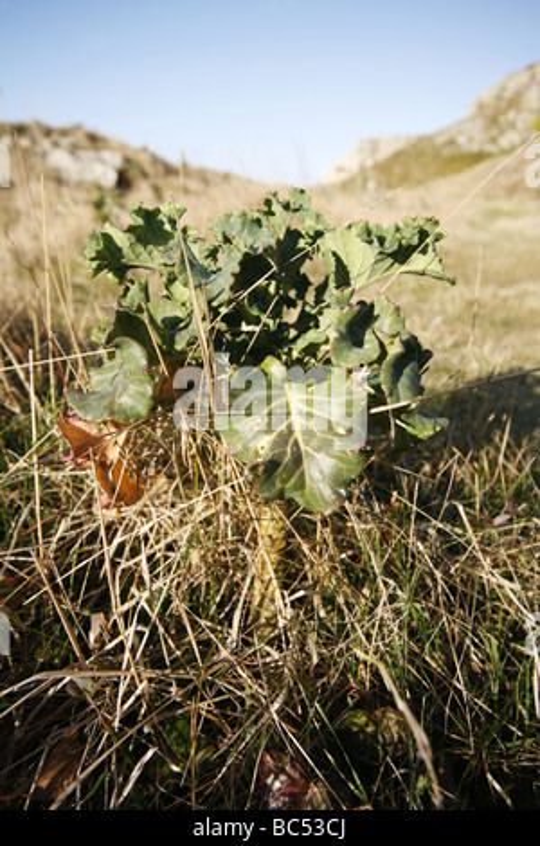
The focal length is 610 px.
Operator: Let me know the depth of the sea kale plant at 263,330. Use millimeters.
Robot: The camera is 606 mm from the sea kale plant at 263,330.
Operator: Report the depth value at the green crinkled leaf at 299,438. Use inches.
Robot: Roughly 20.9 in.
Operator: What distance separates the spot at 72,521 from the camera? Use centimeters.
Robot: Its depth is about 79.0 cm.
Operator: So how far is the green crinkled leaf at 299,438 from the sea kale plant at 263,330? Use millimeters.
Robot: Estimated: 133 mm.
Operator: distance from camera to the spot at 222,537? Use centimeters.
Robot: Maybe 71.4 cm.
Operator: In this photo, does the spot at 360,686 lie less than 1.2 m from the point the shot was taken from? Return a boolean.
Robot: True
